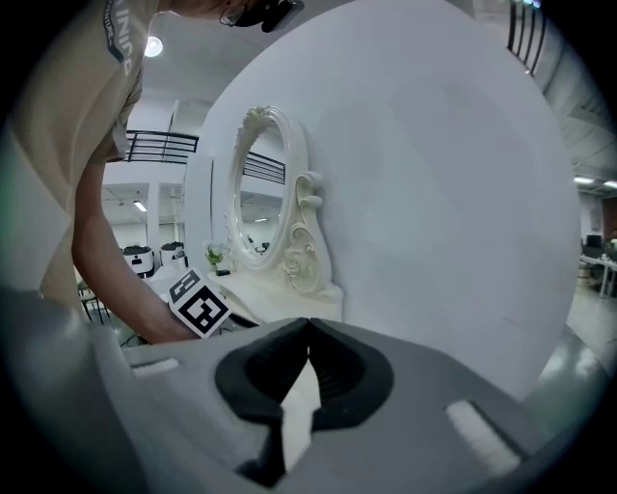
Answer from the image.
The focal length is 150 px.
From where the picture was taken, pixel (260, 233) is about 60.8 cm away.
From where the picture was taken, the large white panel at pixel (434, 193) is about 21.0 cm away.
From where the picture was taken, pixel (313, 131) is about 37.4 cm away.
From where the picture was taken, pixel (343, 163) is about 32.6 cm away.
